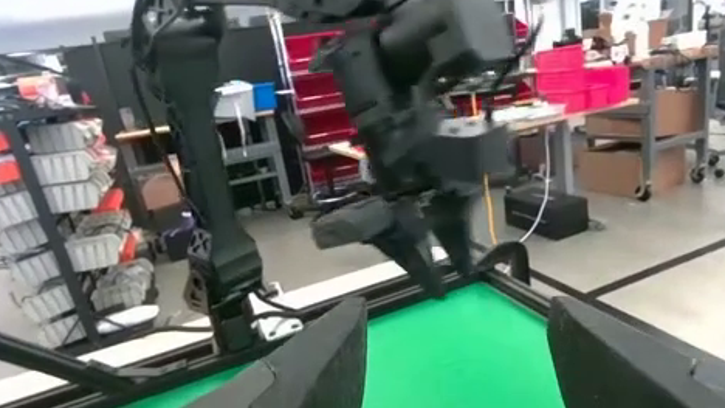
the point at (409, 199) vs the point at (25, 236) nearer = The point at (409, 199).
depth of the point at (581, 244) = 2.8 m.
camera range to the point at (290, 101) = 3.6 m.
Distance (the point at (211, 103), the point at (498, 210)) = 3.1 m.
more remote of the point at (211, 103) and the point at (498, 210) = The point at (498, 210).
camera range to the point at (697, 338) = 1.7 m.
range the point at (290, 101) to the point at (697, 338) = 2.8 m.
